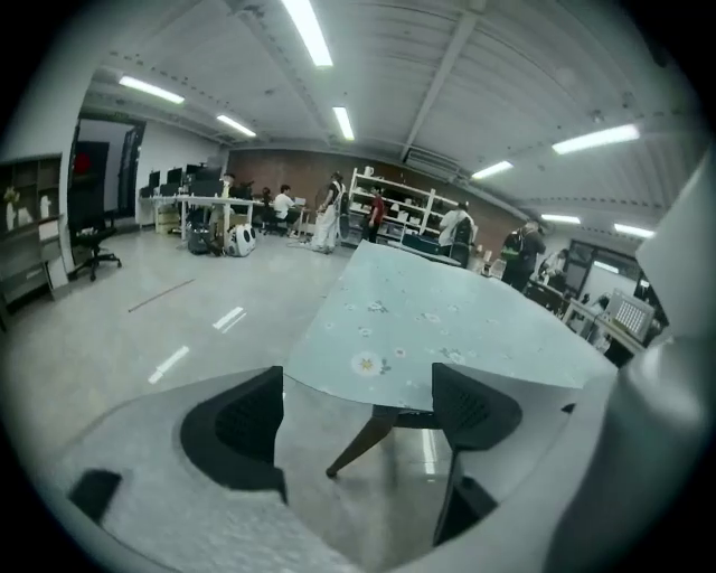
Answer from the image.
**Is point x=311, y=283 out past 3.1 feet from the camera? Return a boolean.**
True

**Is point x=203, y=240 out past 2 feet from the camera? Return a boolean.**
True

**Is point x=416, y=204 out past 5.3 feet from the camera? Return a boolean.**
True

**Is point x=468, y=146 out past 4 feet from the camera? Return a boolean.**
True

**Is point x=290, y=168 out past 6 feet from the camera? Return a boolean.**
True

**Is point x=338, y=163 out past 9.9 feet from the camera? Return a boolean.**
True

**Depth to point x=437, y=216, please.**
About 12.8 feet

